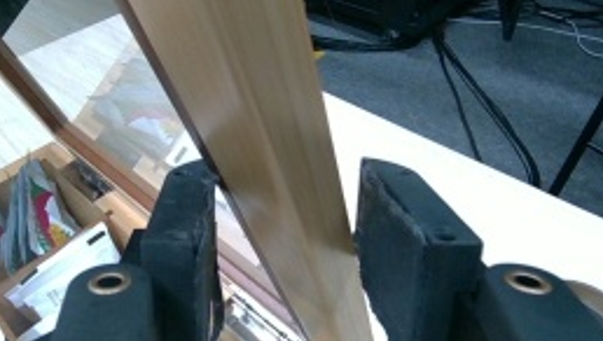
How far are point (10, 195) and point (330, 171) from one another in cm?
24.9

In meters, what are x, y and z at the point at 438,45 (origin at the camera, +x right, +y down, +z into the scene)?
(0.451, -0.420, 1.758)

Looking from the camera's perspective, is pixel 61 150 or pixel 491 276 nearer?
pixel 491 276

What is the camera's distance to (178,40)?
6.8 centimetres

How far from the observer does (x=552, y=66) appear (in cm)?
167.8

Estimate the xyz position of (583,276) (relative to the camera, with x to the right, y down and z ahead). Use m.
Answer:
(0.168, 0.064, 0.327)

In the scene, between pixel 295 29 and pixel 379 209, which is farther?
pixel 379 209

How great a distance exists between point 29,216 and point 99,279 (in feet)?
0.67

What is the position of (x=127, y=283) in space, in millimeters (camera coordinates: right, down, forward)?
(-23, 15, 66)

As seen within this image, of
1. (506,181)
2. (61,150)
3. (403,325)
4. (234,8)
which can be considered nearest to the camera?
(234,8)

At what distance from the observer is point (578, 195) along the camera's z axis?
1.27 m

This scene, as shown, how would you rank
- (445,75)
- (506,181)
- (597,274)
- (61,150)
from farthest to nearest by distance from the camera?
1. (445,75)
2. (506,181)
3. (597,274)
4. (61,150)

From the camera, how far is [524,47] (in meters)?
1.77

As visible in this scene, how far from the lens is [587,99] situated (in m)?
1.55

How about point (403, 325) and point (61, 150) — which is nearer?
point (403, 325)

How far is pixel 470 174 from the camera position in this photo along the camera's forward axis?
1.286 feet

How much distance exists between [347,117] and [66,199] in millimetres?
243

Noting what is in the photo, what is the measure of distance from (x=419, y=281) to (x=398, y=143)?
0.35 metres

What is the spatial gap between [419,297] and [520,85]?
1.68 metres

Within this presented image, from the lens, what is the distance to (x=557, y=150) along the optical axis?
1.38m

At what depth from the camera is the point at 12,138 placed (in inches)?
16.30

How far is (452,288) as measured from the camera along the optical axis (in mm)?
75

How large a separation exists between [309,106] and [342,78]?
5.177ft
